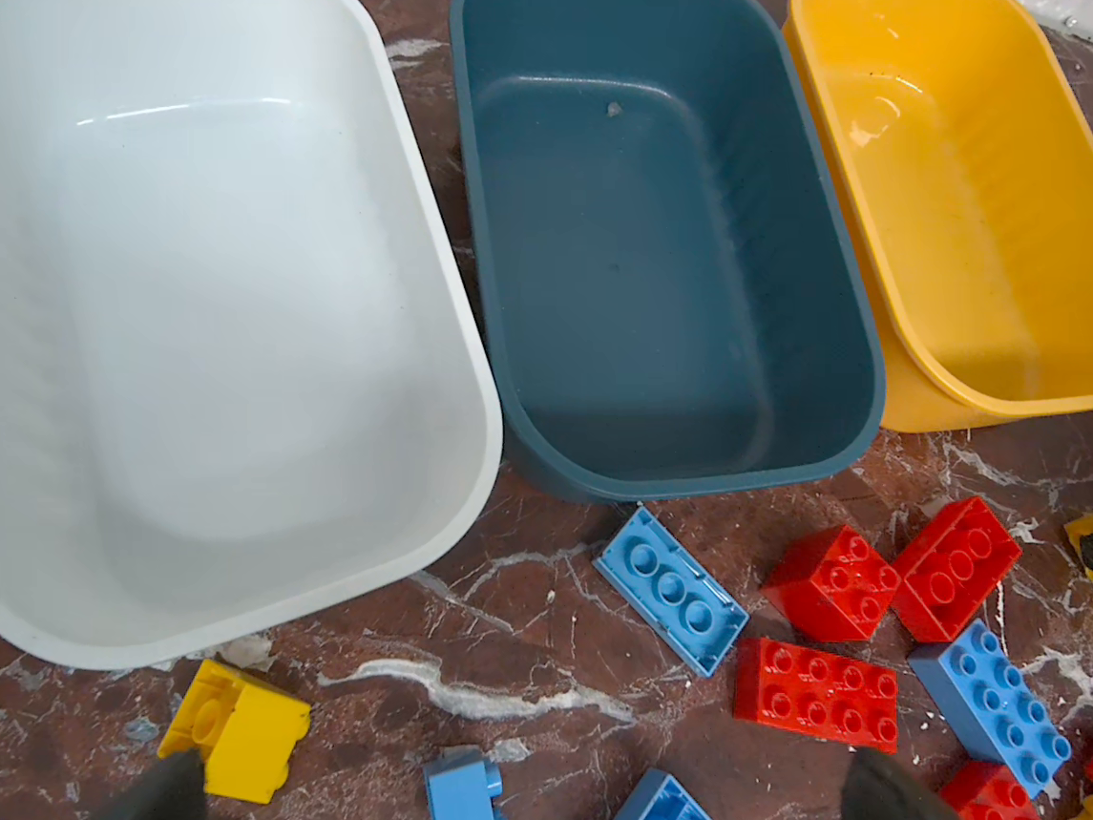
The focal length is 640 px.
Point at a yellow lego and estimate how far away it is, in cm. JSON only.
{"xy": [242, 723], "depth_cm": 21.1}
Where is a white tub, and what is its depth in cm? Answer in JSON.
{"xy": [217, 412], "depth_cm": 26.4}
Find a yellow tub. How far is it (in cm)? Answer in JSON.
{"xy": [1025, 321], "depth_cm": 36.8}
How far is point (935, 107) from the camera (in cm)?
40.7
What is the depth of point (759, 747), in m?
0.27
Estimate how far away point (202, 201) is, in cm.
28.9
